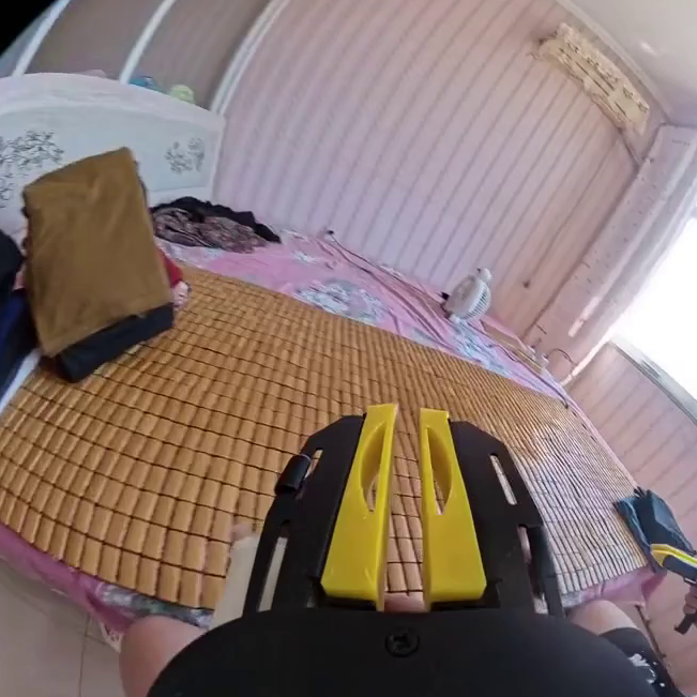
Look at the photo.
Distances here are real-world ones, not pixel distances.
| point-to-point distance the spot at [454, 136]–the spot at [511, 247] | 0.91 m |
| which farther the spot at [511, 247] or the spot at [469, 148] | the spot at [511, 247] |
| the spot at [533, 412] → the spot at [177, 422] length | 1.07 m |
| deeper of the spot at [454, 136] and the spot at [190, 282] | the spot at [454, 136] |
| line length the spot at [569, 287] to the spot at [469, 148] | 1.34 m |
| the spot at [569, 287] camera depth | 2.00 m |
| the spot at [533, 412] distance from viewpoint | 0.93 m |
